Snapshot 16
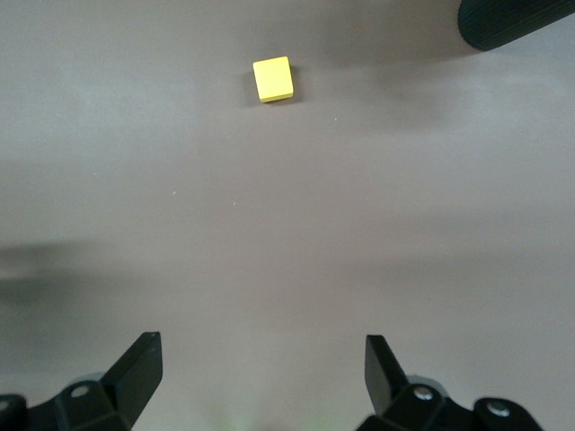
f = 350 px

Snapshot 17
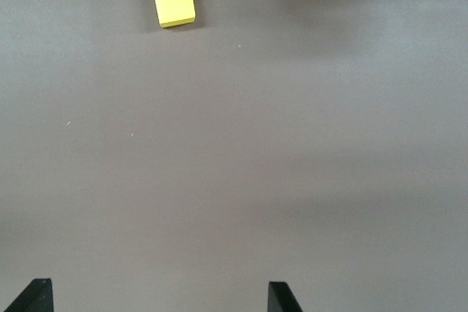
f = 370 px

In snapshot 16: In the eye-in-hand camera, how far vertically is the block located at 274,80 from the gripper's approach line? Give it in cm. That's 21.2 cm up, gripper frame.
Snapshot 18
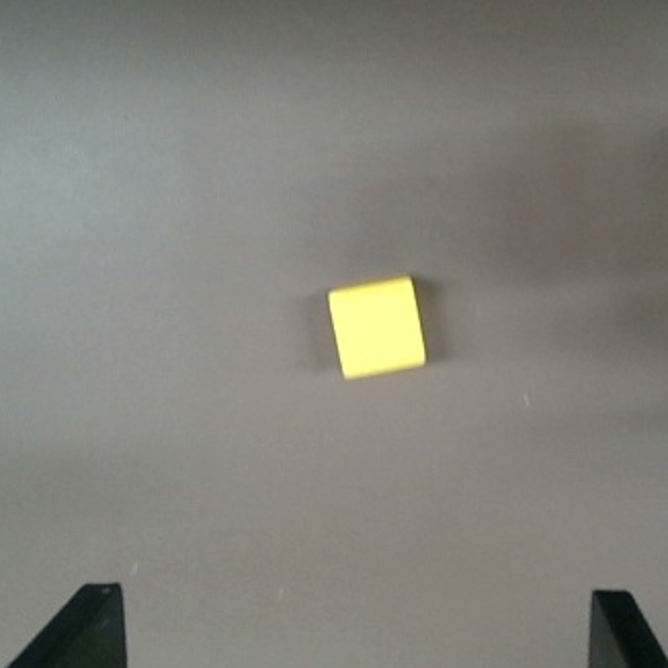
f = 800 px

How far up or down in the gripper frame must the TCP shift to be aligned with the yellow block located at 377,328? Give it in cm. The yellow block located at 377,328 is 2.0 cm up.
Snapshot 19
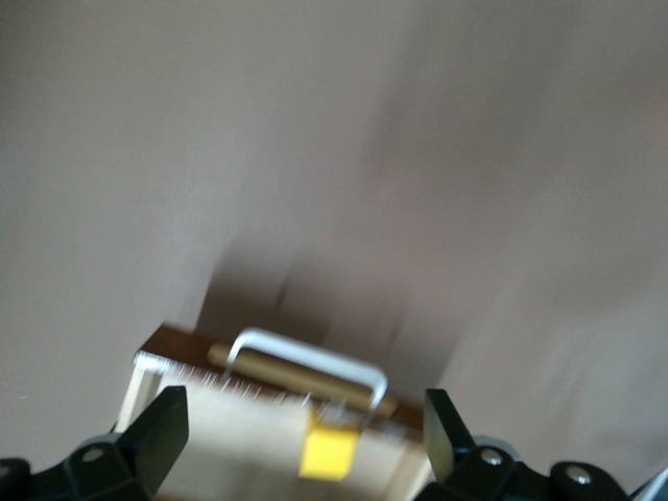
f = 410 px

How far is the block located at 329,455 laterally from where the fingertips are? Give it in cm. Approximately 0.5 cm right.
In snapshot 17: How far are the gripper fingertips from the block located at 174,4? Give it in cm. Approximately 41.3 cm.
